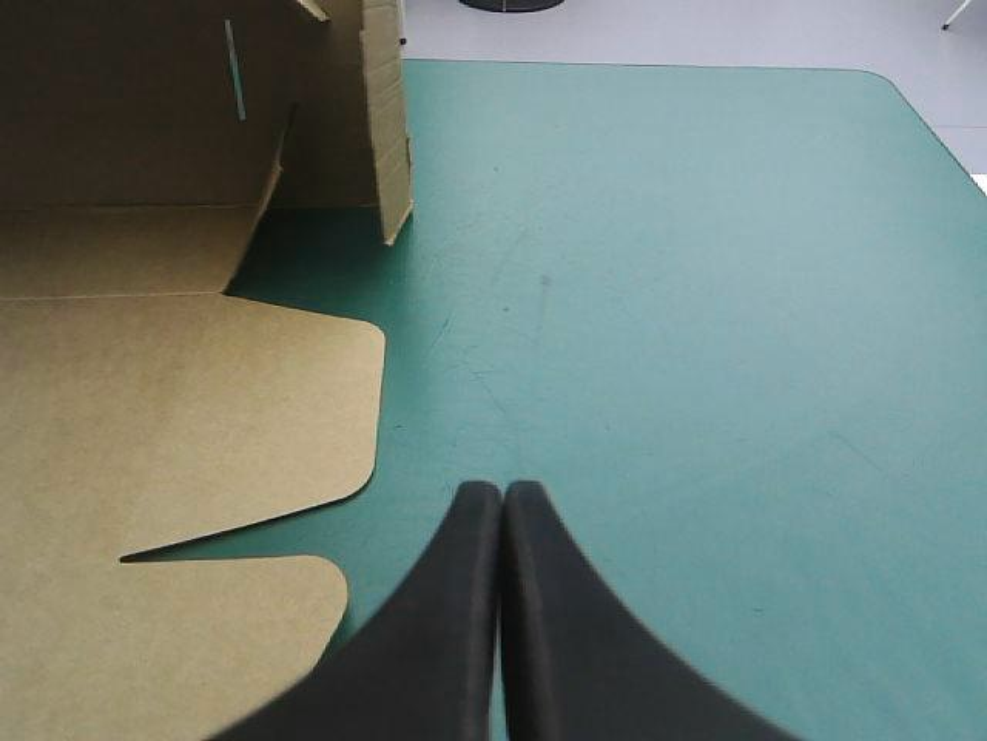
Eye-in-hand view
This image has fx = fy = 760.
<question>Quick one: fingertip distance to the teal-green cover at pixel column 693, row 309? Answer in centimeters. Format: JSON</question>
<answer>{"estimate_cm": 34.4}</answer>
